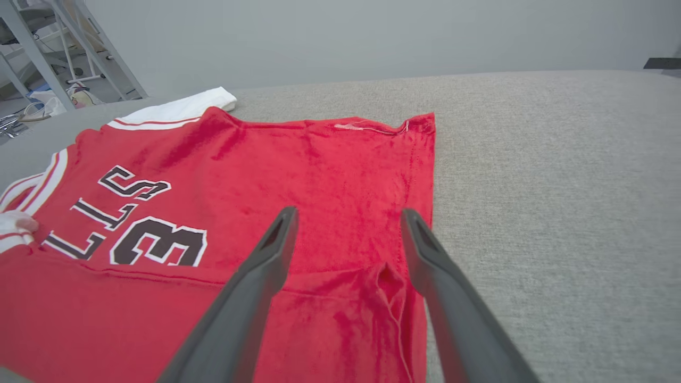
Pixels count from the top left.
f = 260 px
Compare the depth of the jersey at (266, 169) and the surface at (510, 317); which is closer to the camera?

the surface at (510, 317)

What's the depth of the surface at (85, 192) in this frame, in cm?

around 22.9 cm

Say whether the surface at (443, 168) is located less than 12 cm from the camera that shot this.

no

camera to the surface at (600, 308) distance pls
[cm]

around 12.7 cm

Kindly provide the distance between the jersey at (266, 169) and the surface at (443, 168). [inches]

around 5.7 in

